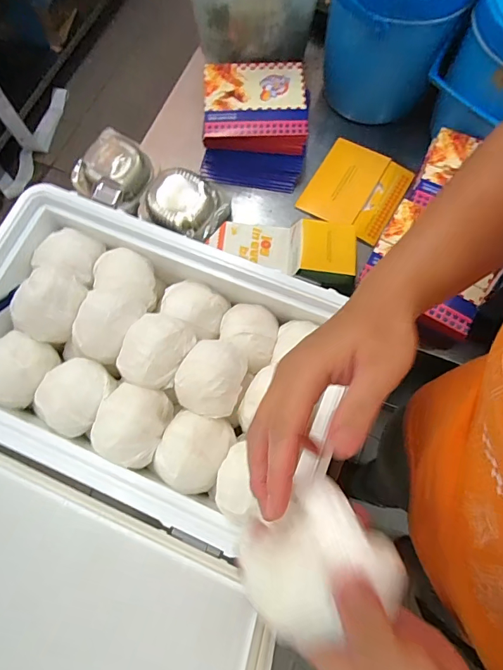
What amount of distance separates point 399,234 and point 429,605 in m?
0.514

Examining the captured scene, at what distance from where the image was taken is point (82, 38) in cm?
206.1

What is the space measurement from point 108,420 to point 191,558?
169mm

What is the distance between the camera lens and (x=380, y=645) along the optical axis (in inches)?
8.97

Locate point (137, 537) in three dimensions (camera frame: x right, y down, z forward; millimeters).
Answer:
(-116, 206, 424)

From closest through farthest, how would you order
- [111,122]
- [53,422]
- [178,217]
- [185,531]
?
[185,531] → [53,422] → [178,217] → [111,122]

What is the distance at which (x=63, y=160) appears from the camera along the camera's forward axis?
1.780m

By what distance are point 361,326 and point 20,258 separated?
490 millimetres

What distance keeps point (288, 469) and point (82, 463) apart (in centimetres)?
30.3

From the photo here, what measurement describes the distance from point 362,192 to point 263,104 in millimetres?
229

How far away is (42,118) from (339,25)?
167.0 centimetres

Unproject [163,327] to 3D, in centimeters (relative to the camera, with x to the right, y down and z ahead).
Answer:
(-10.7, -1.0, 50.7)

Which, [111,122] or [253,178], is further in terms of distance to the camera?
[111,122]

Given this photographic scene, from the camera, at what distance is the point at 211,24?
2.298ft

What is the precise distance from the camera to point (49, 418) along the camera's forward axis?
0.491 meters

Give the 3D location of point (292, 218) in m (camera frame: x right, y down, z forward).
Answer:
(0.074, -0.209, 0.747)

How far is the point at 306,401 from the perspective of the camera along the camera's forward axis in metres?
0.275

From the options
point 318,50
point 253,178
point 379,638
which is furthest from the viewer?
point 318,50

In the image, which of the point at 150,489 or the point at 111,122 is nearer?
the point at 150,489

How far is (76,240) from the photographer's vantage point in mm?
562

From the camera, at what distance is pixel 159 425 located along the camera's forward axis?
47.9 centimetres

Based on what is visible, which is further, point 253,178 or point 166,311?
point 253,178

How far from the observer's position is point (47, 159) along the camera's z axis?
1.746 metres
